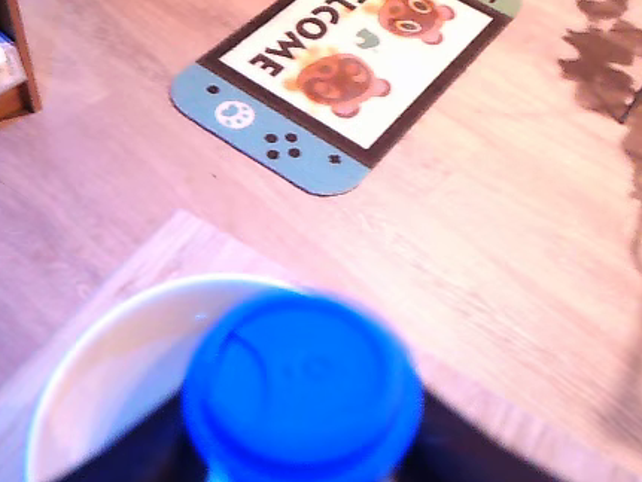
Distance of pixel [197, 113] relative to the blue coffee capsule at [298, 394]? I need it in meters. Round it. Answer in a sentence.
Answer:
The vector from the blue coffee capsule at [298, 394] to pixel [197, 113] has a length of 1.28 m.
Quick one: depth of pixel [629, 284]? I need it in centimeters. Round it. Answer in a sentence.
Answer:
Relative to the camera, pixel [629, 284] sits at a depth of 127 cm.
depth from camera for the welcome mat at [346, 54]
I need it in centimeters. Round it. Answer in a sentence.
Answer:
In camera coordinates, the welcome mat at [346, 54] has a depth of 150 cm.
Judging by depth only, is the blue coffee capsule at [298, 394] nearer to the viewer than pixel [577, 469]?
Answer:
Yes.
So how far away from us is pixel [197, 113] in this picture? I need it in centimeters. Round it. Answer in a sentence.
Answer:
Along the camera's viewing axis, pixel [197, 113] is 133 cm out.
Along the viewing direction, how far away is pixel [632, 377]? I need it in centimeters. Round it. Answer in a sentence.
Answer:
In camera coordinates, pixel [632, 377] has a depth of 115 cm.
